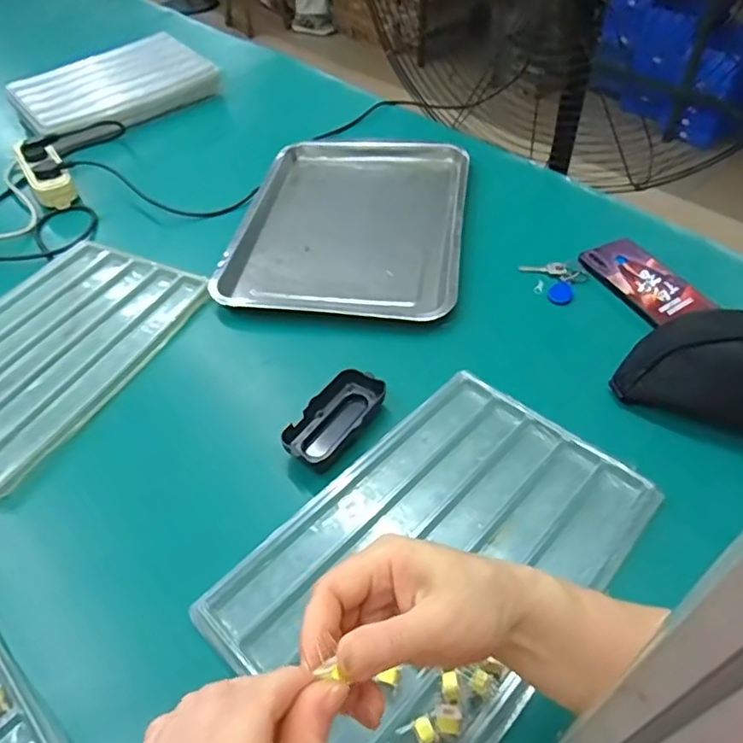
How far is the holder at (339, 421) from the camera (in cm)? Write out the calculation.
Edge pixels: (373, 376), (297, 459)
True span: about 10.7 cm
Span in pixels = sqrt((373 - 297)^2 + (459 - 376)^2) = 113 px
Focal length: about 570 px
Depth = focal length * true span / span in pixels = 570 * 10.7 / 113 = 54.0 cm
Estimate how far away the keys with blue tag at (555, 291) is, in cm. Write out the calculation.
Edge pixels: (520, 272), (586, 272)
True span: about 7.7 cm
Span in pixels = 586 - 520 = 66 px
Depth = focal length * true span / span in pixels = 570 * 7.7 / 66 = 66.5 cm
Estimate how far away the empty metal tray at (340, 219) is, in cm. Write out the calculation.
Edge pixels: (211, 275), (460, 275)
True span: about 33.4 cm
Span in pixels = 460 - 211 = 249 px
Depth = focal length * true span / span in pixels = 570 * 33.4 / 249 = 76.5 cm
